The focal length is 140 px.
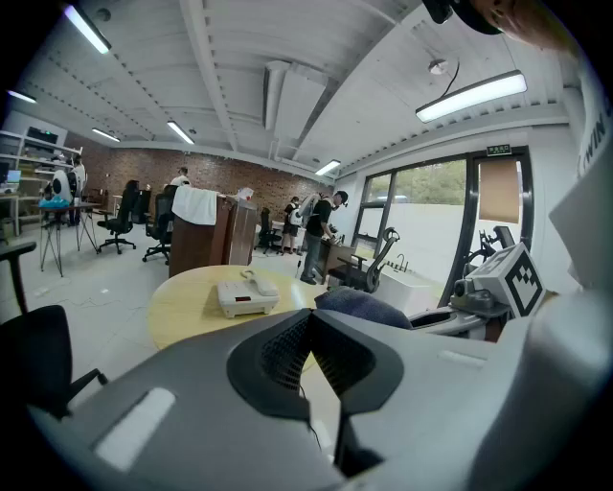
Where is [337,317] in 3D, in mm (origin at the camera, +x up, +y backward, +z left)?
(-53, -92, -20)

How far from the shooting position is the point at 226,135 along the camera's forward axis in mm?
2999

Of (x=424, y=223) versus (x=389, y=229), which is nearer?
(x=389, y=229)

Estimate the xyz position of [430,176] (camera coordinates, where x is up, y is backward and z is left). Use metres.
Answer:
(1.143, -1.997, -2.182)

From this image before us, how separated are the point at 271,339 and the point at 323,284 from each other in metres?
2.452

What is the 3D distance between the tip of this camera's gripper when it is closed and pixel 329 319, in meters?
0.021

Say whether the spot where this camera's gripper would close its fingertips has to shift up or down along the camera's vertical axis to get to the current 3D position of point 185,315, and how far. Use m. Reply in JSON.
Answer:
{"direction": "down", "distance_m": 0.135}

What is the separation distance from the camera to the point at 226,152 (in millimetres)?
3663

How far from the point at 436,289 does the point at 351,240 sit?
2319 millimetres

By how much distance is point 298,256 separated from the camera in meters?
3.915

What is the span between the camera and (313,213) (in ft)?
7.030

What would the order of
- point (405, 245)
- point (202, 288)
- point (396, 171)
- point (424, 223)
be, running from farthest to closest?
point (396, 171), point (405, 245), point (424, 223), point (202, 288)

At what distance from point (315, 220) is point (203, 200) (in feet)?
5.052

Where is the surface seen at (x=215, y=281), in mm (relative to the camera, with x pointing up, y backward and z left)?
(-154, -482, 349)

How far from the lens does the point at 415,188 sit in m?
2.299

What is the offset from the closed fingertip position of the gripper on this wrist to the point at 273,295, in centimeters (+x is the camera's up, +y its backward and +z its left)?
(-9.5, -26.1, 10.2)

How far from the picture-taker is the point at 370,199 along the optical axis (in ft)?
11.326

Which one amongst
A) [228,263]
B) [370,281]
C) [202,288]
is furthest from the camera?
[370,281]

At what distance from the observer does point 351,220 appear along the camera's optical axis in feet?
12.164

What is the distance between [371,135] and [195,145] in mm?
4866

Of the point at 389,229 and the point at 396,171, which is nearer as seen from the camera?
the point at 389,229

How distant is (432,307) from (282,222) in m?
3.988

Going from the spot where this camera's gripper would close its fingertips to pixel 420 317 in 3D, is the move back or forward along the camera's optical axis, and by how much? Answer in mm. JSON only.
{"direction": "forward", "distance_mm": 31}

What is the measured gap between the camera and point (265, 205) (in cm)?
424.1

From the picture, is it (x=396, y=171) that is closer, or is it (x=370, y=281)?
(x=370, y=281)

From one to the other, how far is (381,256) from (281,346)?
5.080ft

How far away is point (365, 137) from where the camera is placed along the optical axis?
7.819ft
